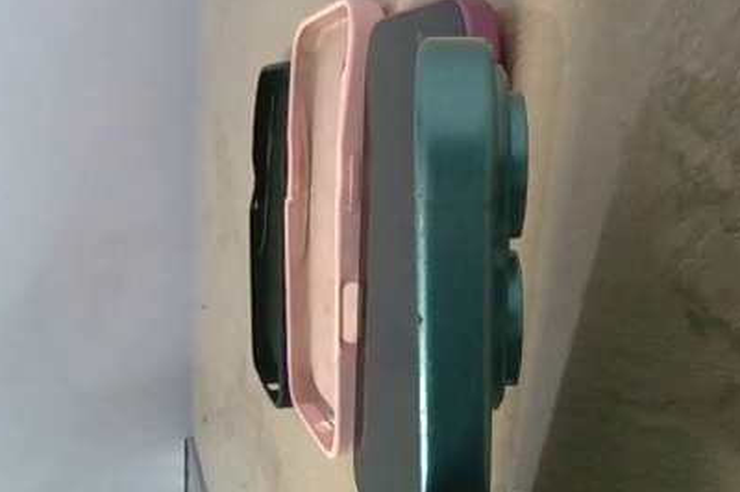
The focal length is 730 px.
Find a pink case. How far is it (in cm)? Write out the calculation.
Position in the image: (319, 256)
Edges: (310, 430), (339, 0)
Size in the image = √((339 - 310)² + (430 - 0)²) = 431 px
True size ≈ 15.6 cm
Distance = focal length · true size / size in the image = 730 · 15.6 / 431 = 26.4 cm
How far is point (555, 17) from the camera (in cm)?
14.0
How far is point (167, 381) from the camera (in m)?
0.81
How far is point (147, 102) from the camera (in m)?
0.73
